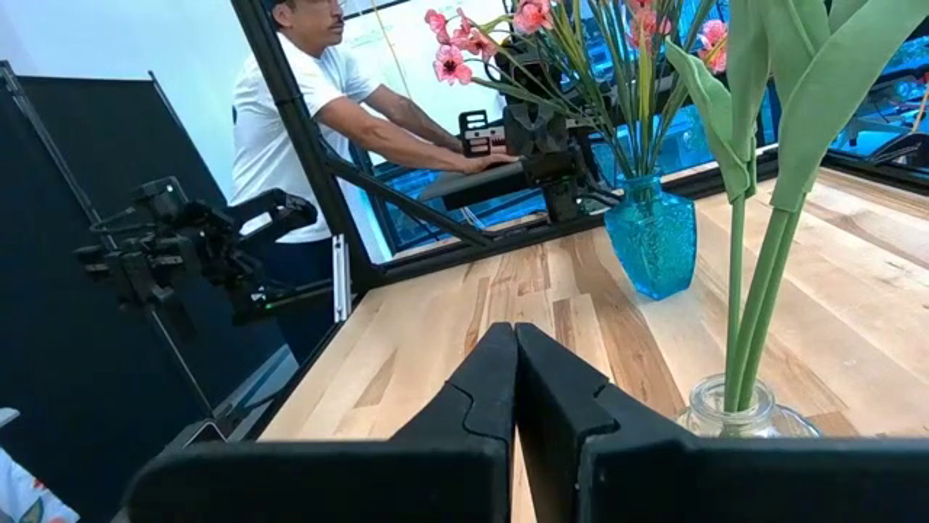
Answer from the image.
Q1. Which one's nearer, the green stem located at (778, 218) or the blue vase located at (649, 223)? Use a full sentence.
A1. Of the green stem located at (778, 218) and the blue vase located at (649, 223), the camera is closer to the green stem.

